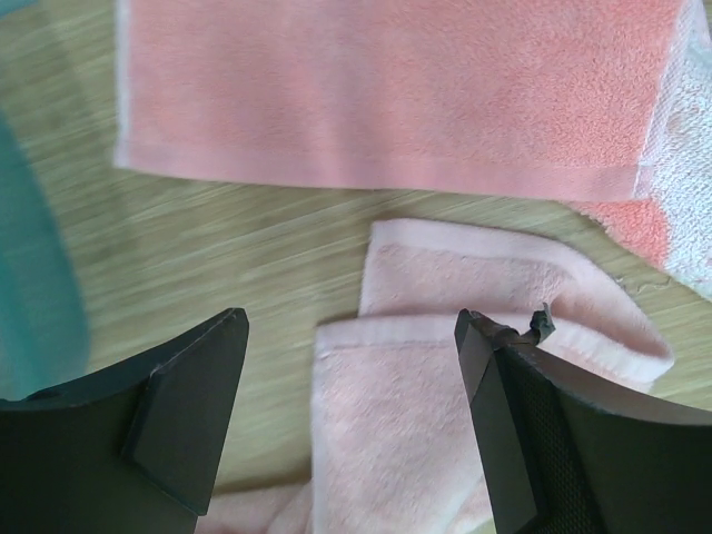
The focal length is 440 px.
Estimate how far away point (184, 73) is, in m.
0.20
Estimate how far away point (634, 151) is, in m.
0.17
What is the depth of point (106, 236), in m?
0.22
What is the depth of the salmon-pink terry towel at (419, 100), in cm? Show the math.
Physical span ≈ 23.6 cm
Edges: (119, 100), (668, 100)
Apparent span = 668 − 119 = 549 px
Distance from the camera = focal length × physical span / apparent span = 440 × 23.6 / 549 = 18.9 cm
